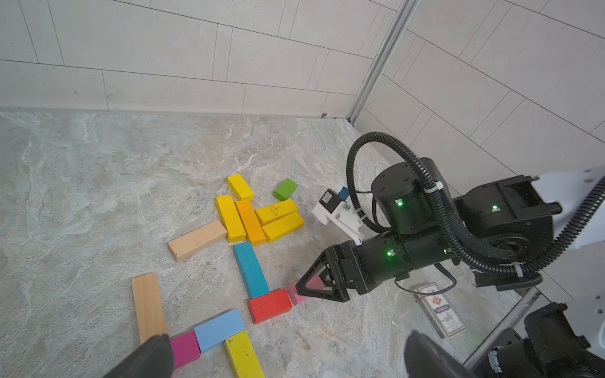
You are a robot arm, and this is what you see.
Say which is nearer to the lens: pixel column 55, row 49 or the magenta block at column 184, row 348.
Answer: magenta block at column 184, row 348
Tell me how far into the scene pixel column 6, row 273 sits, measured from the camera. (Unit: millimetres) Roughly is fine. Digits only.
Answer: 269
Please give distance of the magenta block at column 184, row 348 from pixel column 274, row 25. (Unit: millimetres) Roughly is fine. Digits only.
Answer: 654
